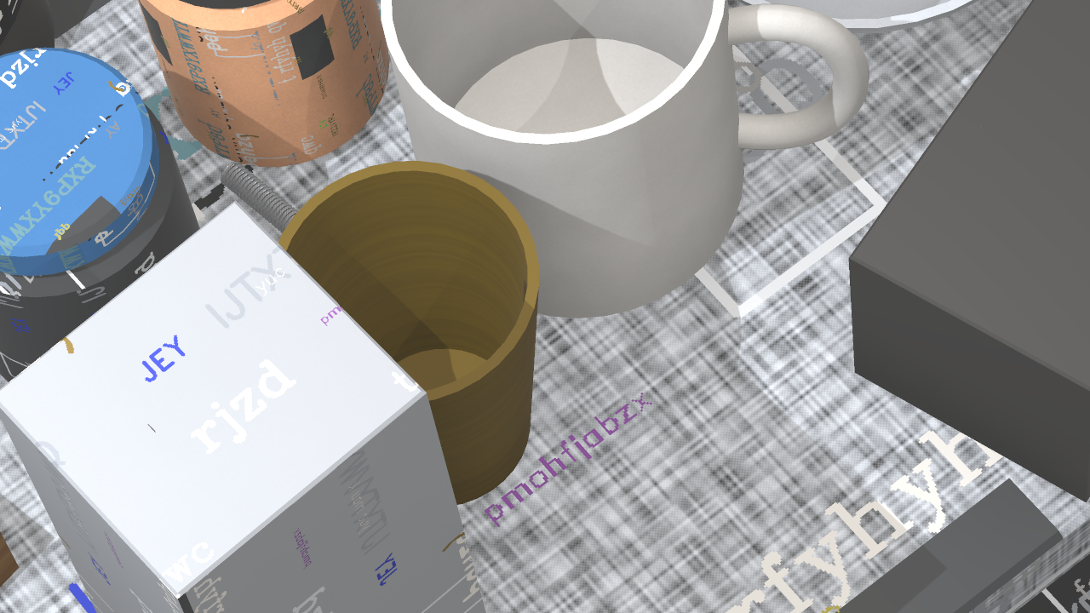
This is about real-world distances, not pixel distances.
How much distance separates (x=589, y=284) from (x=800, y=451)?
0.074 metres

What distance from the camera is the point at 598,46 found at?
1.182m

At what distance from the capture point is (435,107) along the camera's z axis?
3.495ft

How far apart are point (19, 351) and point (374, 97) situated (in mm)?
132

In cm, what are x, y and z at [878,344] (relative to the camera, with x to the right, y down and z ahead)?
(9.0, 1.0, 110.5)

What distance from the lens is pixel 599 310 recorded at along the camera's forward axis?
1.144 meters

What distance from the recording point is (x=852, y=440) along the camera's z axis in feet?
3.683

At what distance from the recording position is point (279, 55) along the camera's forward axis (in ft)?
3.668

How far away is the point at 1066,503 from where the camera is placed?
110.9 cm

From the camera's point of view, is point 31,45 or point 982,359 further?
point 31,45

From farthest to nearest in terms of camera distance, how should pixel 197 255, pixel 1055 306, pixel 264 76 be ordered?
pixel 264 76
pixel 1055 306
pixel 197 255

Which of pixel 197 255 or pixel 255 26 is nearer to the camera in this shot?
pixel 197 255

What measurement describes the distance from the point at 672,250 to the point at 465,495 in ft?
0.291

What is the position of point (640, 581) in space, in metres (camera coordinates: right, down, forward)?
(0.026, 0.075, 1.110)

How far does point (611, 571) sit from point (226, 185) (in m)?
0.164

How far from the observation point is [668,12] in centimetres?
115.2

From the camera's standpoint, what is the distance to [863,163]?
1.161 meters

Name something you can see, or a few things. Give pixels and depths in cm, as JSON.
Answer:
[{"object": "cup", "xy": [437, 299], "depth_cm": 112.2}]
